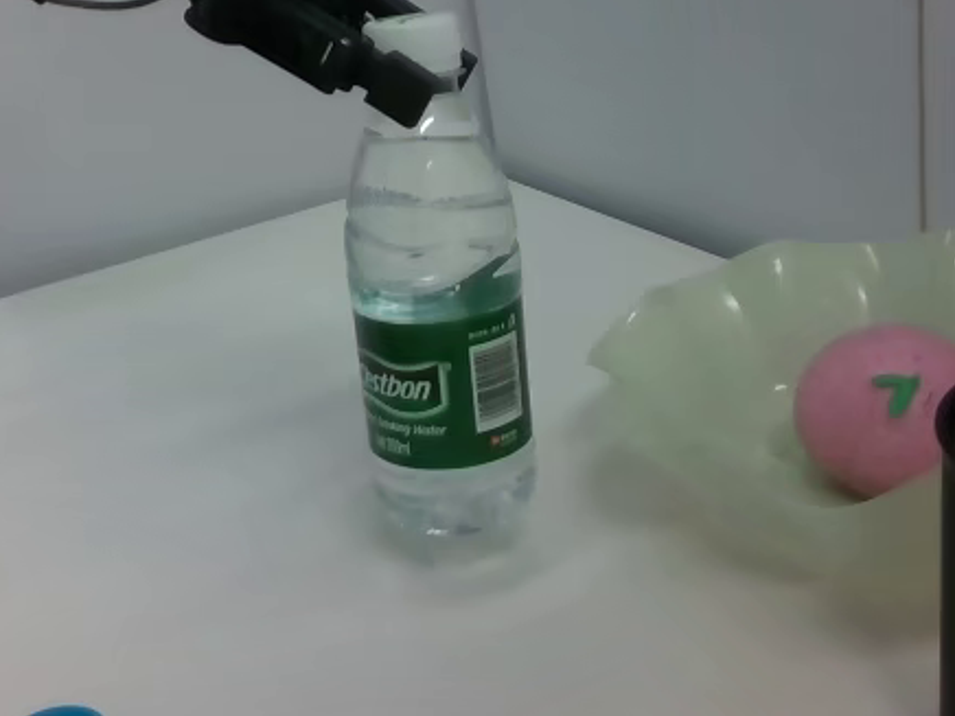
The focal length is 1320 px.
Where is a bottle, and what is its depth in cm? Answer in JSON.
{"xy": [434, 233], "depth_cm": 43.6}
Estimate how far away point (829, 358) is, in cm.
48.9
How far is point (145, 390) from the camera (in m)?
0.689
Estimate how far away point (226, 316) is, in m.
0.772
